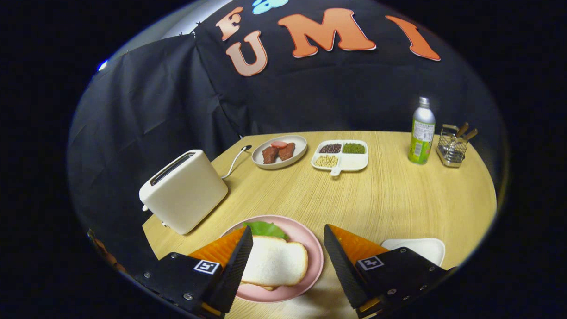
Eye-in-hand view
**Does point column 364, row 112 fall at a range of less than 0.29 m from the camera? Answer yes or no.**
No

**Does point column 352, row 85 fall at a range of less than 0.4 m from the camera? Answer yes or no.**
No

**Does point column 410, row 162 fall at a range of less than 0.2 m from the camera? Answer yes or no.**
No

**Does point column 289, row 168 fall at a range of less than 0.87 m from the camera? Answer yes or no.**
Yes

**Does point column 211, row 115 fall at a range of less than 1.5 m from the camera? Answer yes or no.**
Yes

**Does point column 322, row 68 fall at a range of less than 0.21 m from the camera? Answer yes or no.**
No

